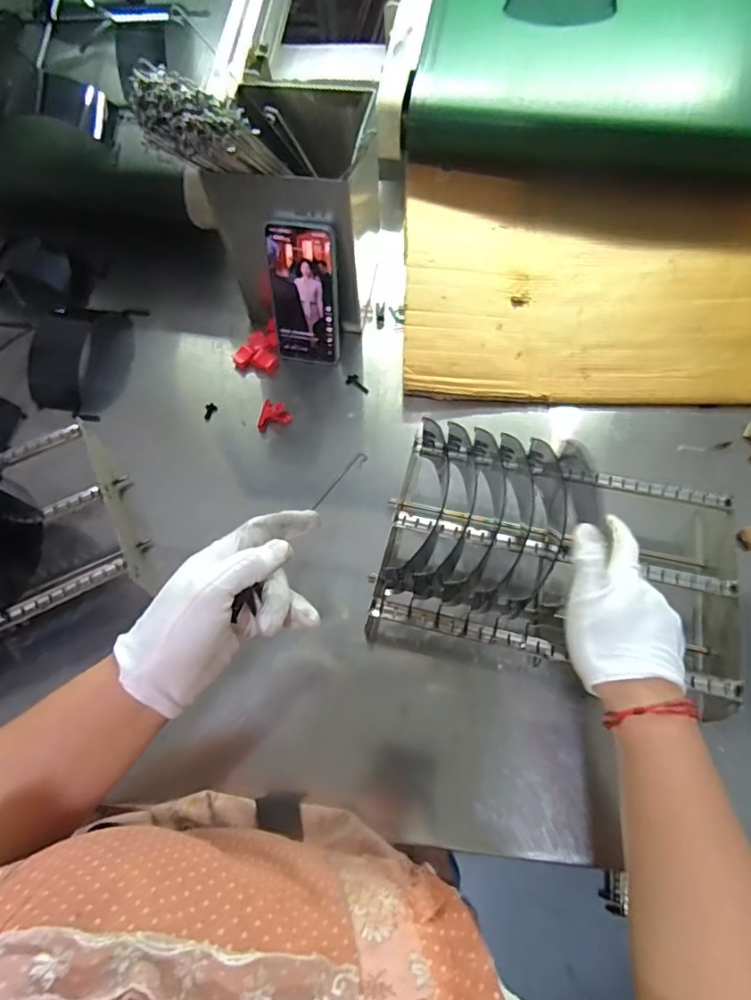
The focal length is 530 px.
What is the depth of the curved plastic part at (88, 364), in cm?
66.5
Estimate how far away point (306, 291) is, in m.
0.596
